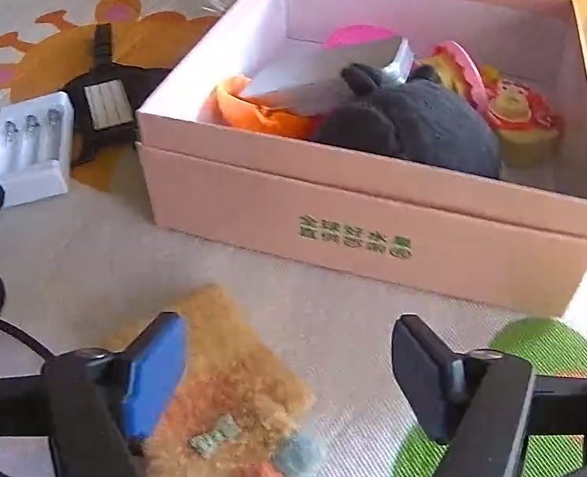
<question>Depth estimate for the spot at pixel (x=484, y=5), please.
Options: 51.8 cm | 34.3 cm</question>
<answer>34.3 cm</answer>
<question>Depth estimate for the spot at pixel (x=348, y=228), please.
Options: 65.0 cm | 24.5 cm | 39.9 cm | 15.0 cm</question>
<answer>24.5 cm</answer>
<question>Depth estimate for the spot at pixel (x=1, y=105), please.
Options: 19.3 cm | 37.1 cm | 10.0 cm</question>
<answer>37.1 cm</answer>
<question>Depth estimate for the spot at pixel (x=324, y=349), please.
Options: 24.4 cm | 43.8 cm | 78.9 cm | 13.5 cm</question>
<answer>24.4 cm</answer>
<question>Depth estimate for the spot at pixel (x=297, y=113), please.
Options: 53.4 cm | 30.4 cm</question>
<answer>30.4 cm</answer>
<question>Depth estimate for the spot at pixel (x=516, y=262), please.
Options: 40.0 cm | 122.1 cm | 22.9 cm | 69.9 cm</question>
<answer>22.9 cm</answer>
